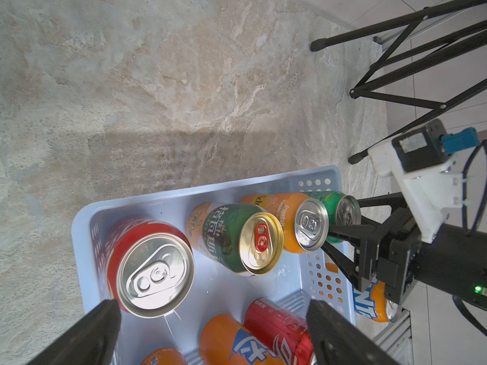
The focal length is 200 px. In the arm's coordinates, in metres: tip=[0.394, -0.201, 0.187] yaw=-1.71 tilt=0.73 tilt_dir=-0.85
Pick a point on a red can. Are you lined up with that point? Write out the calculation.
Red can: at (146, 250)
Going straight down, the gripper lands at: (173, 272)
Error right in the picture ~ -0.018 m
Error up in the picture ~ 0.017 m
Picture right, in the arm's axes = (cos(yaw), sin(yaw)) = (cos(-1.71), sin(-1.71)) = (-0.139, -0.990)
Picture up, in the arm's axes = (-sin(yaw), cos(yaw)) = (0.990, -0.139)
Move = error right * picture right + error up * picture up = -0.018 * (-0.139, -0.990) + 0.017 * (0.990, -0.139) = (0.019, 0.015) m
Goal = tip + move = (0.394, -0.201) + (0.019, 0.015) = (0.413, -0.186) m
Length of the move = sqrt(0.019**2 + 0.015**2) = 0.024 m
Lined up (within 0.02 m)? 0.024 >= 0.02, so no
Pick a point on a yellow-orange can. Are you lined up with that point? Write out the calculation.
Yellow-orange can: at (300, 212)
Going straight down, the gripper lands at: (173, 272)
Error right in the picture ~ 0.134 m
Error up in the picture ~ 0.037 m
Picture right, in the arm's axes = (cos(yaw), sin(yaw)) = (cos(-1.71), sin(-1.71)) = (-0.139, -0.990)
Picture up, in the arm's axes = (-sin(yaw), cos(yaw)) = (0.990, -0.139)
Move = error right * picture right + error up * picture up = 0.134 * (-0.139, -0.990) + 0.037 * (0.990, -0.139) = (0.018, -0.138) m
Goal = tip + move = (0.394, -0.201) + (0.018, -0.138) = (0.412, -0.339) m
Length of the move = sqrt(0.018**2 + (-0.138)**2) = 0.139 m
Lined up (within 0.02 m)? 0.139 >= 0.02, so no
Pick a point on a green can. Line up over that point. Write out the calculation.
Green can: at (341, 204)
Going straight down, the gripper lands at: (173, 272)
Error right in the picture ~ 0.205 m
Error up in the picture ~ 0.044 m
Picture right, in the arm's axes = (cos(yaw), sin(yaw)) = (cos(-1.71), sin(-1.71)) = (-0.139, -0.990)
Picture up, in the arm's axes = (-sin(yaw), cos(yaw)) = (0.990, -0.139)
Move = error right * picture right + error up * picture up = 0.205 * (-0.139, -0.990) + 0.044 * (0.990, -0.139) = (0.015, -0.209) m
Goal = tip + move = (0.394, -0.201) + (0.015, -0.209) = (0.409, -0.410) m
Length of the move = sqrt(0.015**2 + (-0.209)**2) = 0.210 m
Lined up before moving (within 0.02 m)? 0.210 >= 0.02, so no
